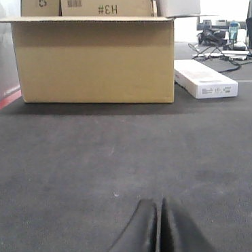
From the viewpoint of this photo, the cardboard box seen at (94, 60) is 95 centimetres away.
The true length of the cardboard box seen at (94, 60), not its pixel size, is 44 centimetres.
